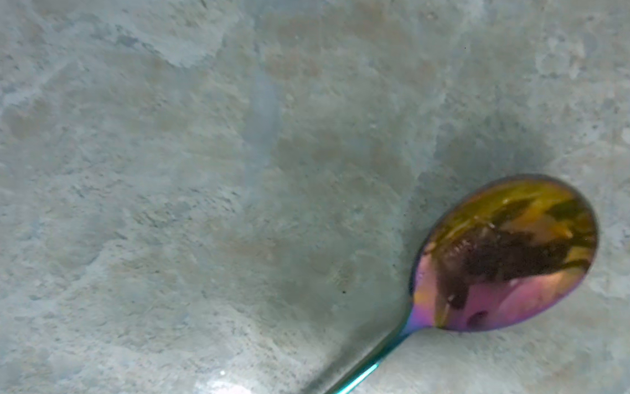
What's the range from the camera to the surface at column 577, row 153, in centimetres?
That's 10.4 cm.

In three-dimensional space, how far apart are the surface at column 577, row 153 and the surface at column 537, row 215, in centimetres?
About 3.2 cm.

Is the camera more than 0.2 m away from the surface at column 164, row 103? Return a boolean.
False

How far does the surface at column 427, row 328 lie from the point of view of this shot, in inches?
Looks like 4.4 in.

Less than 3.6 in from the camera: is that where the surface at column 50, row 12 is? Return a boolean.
False

